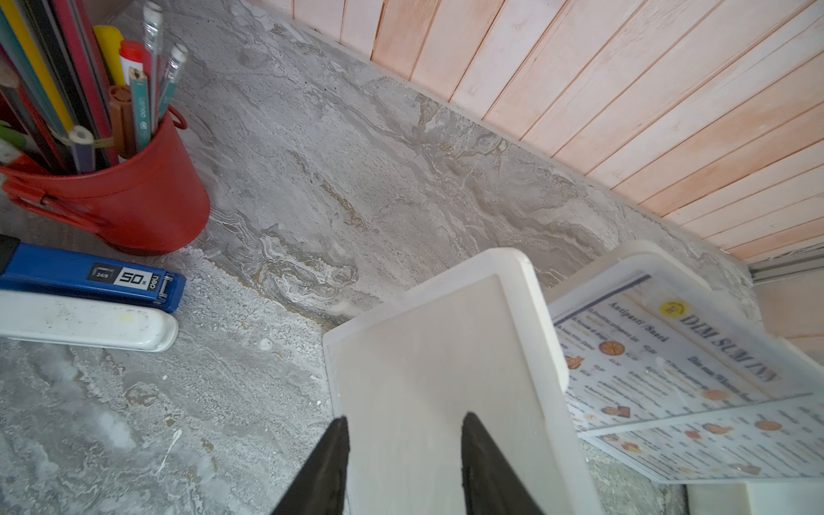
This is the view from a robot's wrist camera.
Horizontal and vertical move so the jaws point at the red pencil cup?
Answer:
180 mm to the left, then 34 mm up
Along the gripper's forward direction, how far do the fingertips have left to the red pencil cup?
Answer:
around 132 mm
